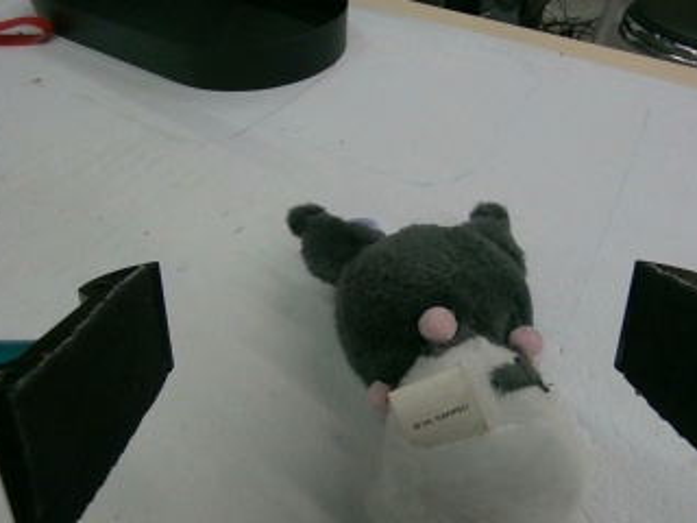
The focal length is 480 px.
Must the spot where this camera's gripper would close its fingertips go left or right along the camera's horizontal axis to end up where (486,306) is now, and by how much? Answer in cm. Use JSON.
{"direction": "right", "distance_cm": 3.3}

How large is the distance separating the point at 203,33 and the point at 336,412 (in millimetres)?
335

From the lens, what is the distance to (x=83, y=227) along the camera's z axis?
0.743 feet

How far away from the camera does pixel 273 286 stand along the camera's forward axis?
203 mm

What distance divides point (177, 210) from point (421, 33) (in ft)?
0.846

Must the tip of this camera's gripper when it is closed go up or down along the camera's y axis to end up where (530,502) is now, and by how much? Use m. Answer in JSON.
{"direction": "down", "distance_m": 0.046}

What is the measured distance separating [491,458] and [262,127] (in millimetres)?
236

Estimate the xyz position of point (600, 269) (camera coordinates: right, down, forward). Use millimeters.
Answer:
(112, 3, 212)

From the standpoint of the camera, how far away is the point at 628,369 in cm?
9.1

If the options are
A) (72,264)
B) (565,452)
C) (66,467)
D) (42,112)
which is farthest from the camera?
(42,112)

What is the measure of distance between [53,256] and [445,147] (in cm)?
21.0

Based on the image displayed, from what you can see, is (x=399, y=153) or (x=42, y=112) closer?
(x=399, y=153)

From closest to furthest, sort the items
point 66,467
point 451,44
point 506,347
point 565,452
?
1. point 66,467
2. point 565,452
3. point 506,347
4. point 451,44

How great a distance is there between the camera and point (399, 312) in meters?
0.135

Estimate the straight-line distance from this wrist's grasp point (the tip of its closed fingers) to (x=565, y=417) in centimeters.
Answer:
5.6

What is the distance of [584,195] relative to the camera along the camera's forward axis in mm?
246

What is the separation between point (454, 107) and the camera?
0.303 metres

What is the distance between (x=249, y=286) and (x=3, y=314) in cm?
10.1

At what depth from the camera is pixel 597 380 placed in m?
0.175

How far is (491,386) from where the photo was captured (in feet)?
0.370

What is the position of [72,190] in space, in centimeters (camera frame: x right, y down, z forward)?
(-14.4, -3.7, 24.5)

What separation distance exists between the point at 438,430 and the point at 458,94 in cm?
26.2

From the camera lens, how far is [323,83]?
32.3 cm

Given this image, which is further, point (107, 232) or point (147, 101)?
point (147, 101)

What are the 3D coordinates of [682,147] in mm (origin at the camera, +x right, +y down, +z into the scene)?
(194, -67, 276)

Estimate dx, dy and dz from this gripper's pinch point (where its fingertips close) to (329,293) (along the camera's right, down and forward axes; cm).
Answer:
(-1.5, 0.7, 8.8)

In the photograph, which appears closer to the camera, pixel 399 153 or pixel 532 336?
pixel 532 336
